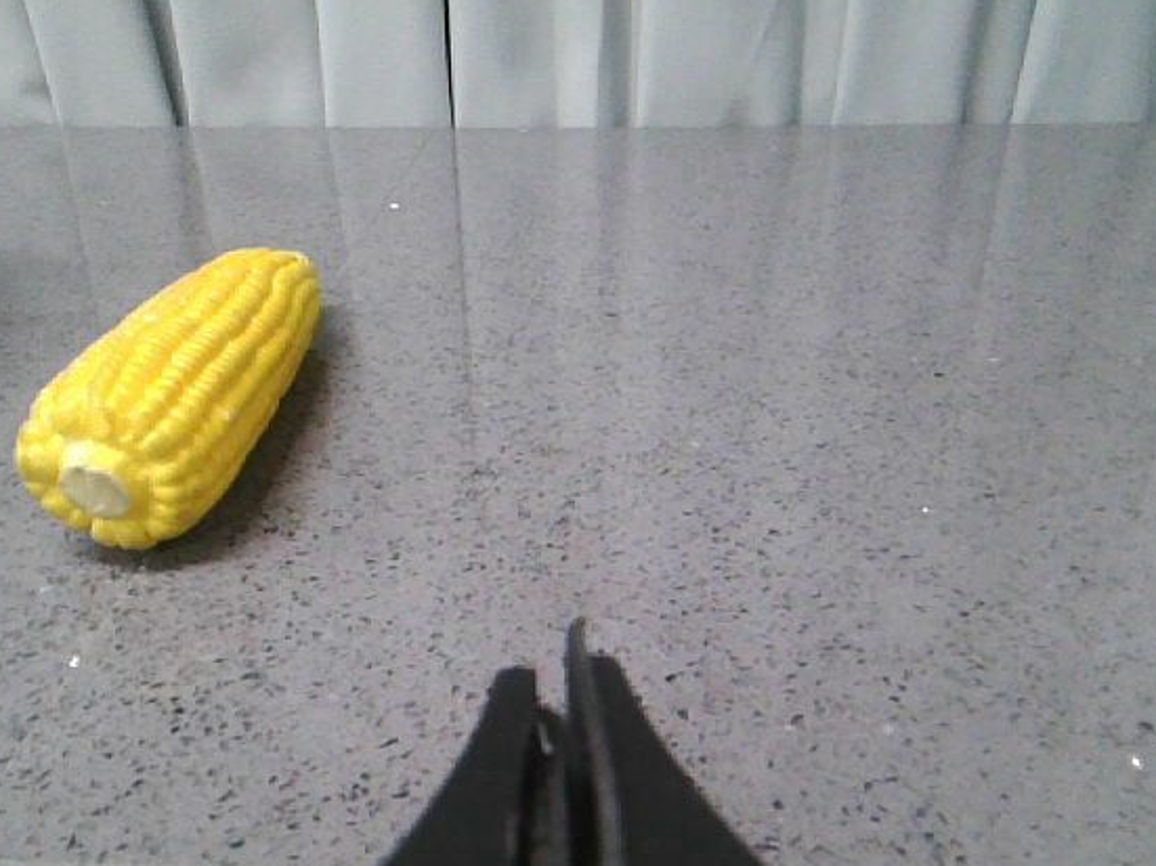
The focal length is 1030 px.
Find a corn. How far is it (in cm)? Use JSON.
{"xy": [170, 395], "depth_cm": 26.3}
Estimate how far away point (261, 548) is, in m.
0.280
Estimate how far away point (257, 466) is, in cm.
31.9
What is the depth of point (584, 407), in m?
0.351
